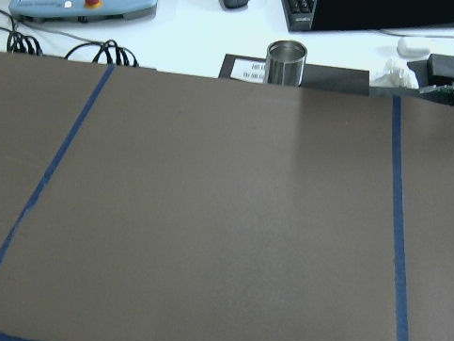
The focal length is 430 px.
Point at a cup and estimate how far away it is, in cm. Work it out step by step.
Position in the image: (286, 55)
Endpoints: (266, 60), (304, 64)
Size in pixels = √((304 − 266)² + (64 − 60)²) = 38 px
Physical size ≈ 5.2 cm
Depth = focal length × physical size / size in pixels = 430 × 5.2 / 38 = 58.8 cm
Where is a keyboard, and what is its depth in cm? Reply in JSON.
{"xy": [298, 0], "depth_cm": 87.8}
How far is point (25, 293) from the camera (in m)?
0.42
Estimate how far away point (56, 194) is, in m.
0.49
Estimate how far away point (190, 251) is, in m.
0.45
